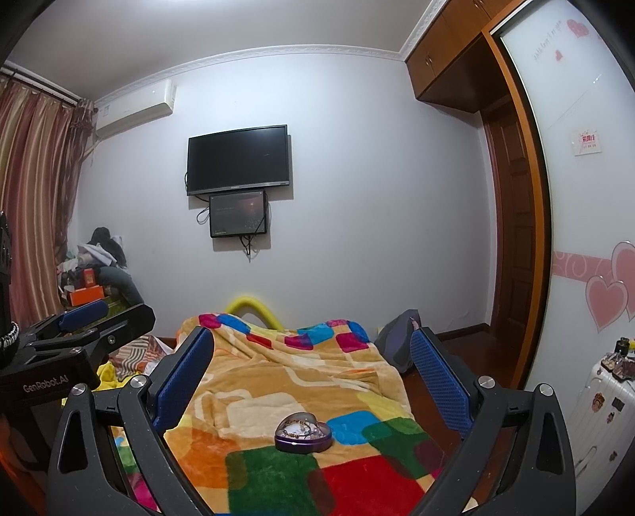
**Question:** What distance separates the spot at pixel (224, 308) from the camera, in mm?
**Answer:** roughly 1678 mm

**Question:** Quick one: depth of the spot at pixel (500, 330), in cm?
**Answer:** roughly 158.2 cm

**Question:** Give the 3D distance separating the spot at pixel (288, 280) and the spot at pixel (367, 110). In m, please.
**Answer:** roughly 1.399 m

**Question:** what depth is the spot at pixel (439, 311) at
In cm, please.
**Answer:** roughly 177.4 cm

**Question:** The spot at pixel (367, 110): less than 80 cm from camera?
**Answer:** no

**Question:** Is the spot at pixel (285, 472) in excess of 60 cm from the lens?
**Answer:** no

